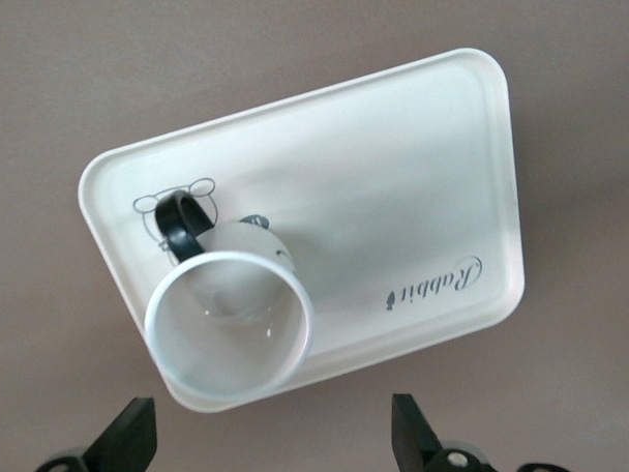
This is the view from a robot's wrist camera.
> The tray located at [379, 173]: offset from the fingertips, in the hand frame, in cm?
Right by 6.8 cm; up by 10.9 cm; forward by 14.4 cm
> Check the distance from my fingertips to the cup located at [230, 320]. Answer in cm.
Roughly 15.7 cm
> How far off is the black loop handle located at [181, 219] from whoever took this picture, in cm?
Roughly 22.2 cm
